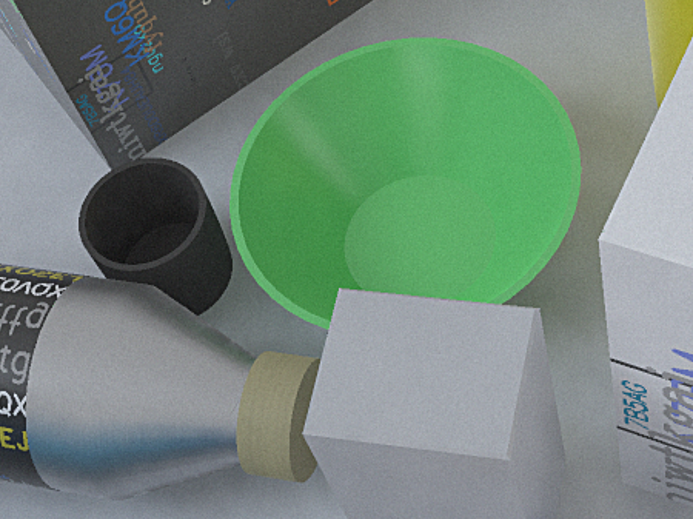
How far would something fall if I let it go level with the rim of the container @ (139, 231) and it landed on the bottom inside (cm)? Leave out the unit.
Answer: 3
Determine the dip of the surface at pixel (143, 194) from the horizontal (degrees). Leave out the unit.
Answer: 89
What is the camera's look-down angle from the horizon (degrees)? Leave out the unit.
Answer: 57
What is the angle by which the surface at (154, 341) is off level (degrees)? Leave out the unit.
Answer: 28
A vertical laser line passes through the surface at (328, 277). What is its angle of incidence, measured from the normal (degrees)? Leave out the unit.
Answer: 50
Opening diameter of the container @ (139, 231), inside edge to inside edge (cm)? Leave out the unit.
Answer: 3
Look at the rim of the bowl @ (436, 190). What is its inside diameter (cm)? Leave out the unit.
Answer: 8
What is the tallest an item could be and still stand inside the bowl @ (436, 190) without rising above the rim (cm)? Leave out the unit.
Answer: 3
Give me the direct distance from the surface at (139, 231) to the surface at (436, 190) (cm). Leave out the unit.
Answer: 8
